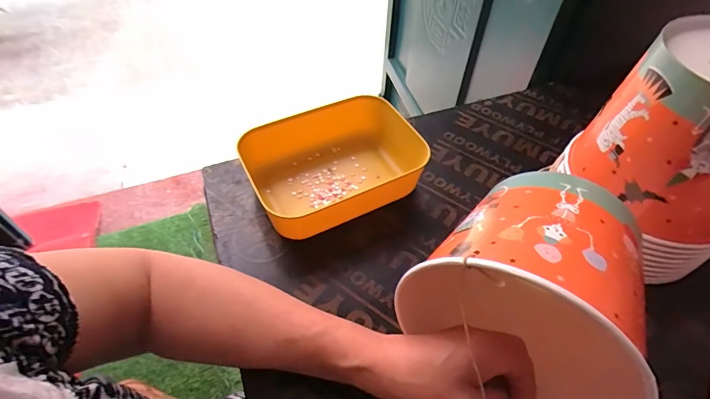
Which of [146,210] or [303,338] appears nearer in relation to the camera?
[303,338]

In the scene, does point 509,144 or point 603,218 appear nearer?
point 603,218

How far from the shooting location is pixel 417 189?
46.3 cm

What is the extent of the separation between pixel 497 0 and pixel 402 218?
0.532 meters

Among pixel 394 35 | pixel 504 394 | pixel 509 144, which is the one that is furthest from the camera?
pixel 394 35

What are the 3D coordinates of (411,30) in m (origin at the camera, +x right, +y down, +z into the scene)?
(0.171, -0.511, 1.181)

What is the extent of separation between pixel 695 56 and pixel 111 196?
5.901 feet

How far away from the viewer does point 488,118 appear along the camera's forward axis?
0.553 metres

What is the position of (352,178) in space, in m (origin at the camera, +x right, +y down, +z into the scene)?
(-0.004, -0.025, 0.476)

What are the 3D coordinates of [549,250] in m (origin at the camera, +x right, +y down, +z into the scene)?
(0.118, 0.031, 0.236)

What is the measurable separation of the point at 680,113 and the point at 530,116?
0.281 meters

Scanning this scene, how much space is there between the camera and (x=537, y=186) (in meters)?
0.299

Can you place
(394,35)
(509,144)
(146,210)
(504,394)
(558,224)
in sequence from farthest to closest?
(146,210), (394,35), (509,144), (504,394), (558,224)

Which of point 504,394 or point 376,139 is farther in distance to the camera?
point 376,139

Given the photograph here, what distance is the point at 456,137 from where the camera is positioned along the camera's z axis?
1.736 feet

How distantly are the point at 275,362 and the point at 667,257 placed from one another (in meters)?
0.364

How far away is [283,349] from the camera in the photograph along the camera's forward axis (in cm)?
29.4

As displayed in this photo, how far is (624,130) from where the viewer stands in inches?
13.12

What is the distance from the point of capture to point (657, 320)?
0.368m

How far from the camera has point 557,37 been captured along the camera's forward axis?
57.4cm

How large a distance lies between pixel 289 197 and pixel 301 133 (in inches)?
3.18

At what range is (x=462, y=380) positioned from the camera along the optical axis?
262mm

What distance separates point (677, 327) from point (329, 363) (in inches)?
13.17
